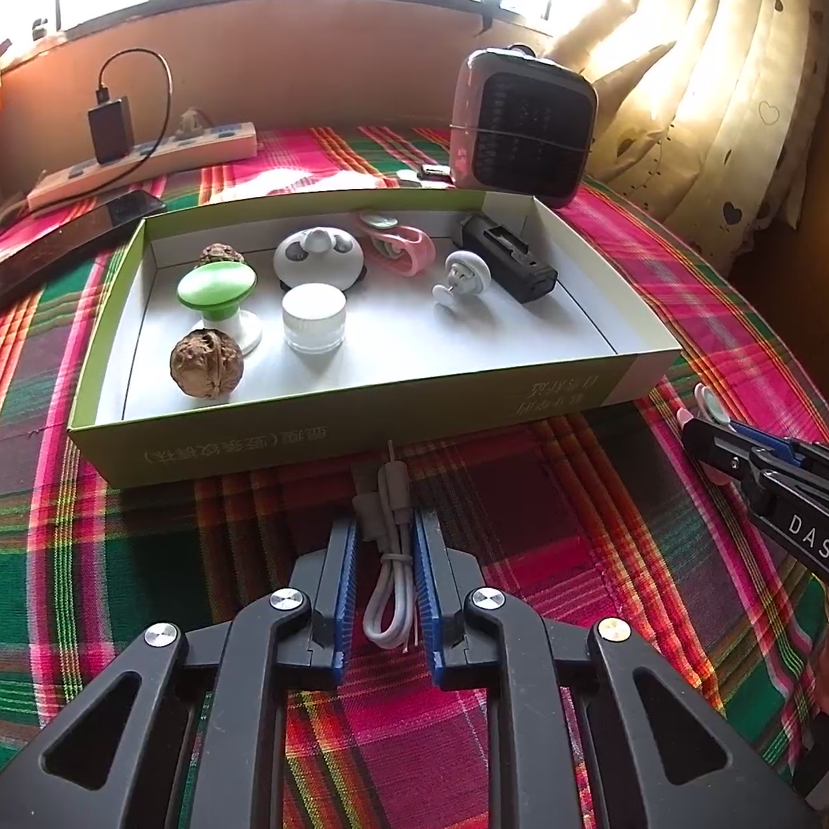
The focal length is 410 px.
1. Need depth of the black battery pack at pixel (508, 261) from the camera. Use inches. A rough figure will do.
~8 in
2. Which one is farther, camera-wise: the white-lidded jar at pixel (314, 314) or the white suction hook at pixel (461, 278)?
the white suction hook
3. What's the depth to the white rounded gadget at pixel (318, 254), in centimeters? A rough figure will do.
~19 cm
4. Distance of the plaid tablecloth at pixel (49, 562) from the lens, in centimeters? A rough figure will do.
~10 cm
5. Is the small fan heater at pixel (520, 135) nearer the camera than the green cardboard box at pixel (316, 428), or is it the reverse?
the green cardboard box
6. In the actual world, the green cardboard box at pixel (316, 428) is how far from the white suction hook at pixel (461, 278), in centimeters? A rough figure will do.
~12 cm
